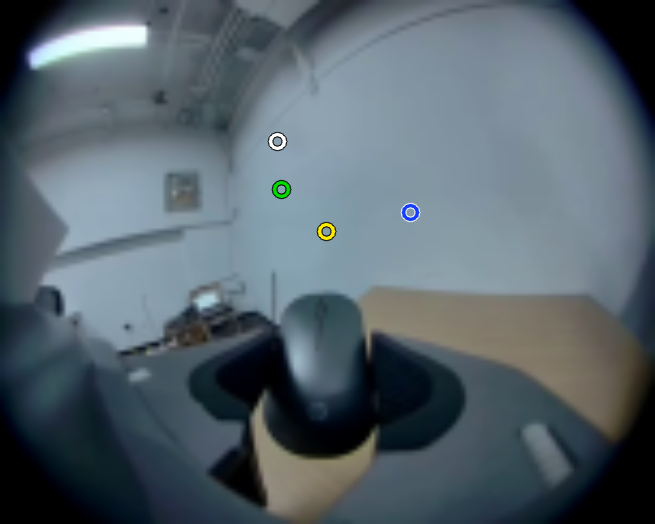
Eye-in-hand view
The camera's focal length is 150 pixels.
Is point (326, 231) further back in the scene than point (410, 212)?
yes
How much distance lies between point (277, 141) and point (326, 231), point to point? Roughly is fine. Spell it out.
ninety centimetres
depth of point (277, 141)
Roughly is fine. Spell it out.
one hundred six centimetres
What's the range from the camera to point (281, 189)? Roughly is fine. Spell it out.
one hundred fourteen centimetres
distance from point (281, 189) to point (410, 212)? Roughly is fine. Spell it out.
ninety-five centimetres
